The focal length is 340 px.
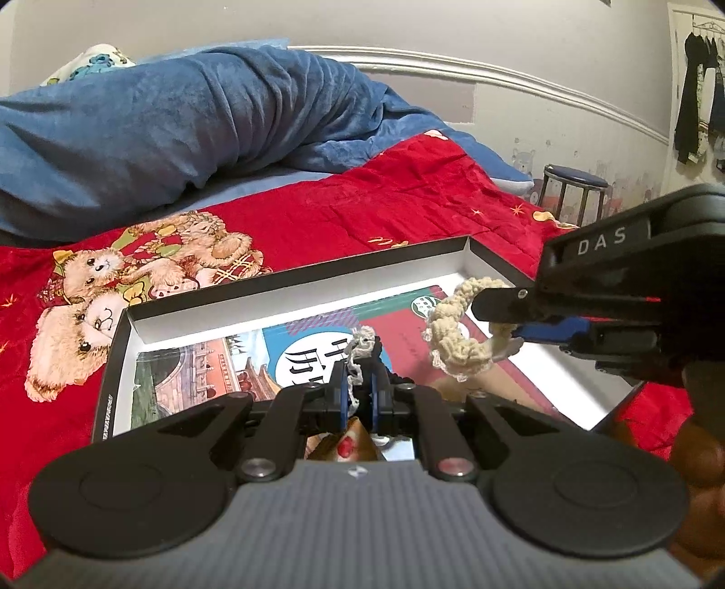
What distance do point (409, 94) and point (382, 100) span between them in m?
0.42

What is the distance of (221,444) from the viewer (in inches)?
2.68

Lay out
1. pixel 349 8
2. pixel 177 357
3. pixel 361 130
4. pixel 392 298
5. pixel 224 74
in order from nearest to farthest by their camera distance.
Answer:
pixel 177 357 < pixel 392 298 < pixel 224 74 < pixel 361 130 < pixel 349 8

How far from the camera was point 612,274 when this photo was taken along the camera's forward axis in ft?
0.28

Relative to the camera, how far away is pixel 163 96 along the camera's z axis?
16.00 inches

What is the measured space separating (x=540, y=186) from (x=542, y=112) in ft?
1.18

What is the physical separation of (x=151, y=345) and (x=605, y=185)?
1520 mm

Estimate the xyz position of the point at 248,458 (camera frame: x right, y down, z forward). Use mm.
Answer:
(-23, 35, 62)

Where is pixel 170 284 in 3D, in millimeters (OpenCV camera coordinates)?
(-196, -5, 314)

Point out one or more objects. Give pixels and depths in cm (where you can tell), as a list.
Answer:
- stool (577,181): 107.9 cm
- rolled blue blanket (181,123): 44.6 cm
- cream crocheted ring (453,349)

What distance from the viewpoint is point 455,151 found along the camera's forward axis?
0.60 m

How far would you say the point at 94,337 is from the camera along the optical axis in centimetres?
24.2

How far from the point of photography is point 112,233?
1.339ft

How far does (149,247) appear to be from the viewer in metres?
0.39

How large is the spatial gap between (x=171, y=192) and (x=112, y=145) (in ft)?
0.50

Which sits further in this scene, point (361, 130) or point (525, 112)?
point (525, 112)

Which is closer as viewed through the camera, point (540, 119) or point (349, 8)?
point (349, 8)

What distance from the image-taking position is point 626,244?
76 mm
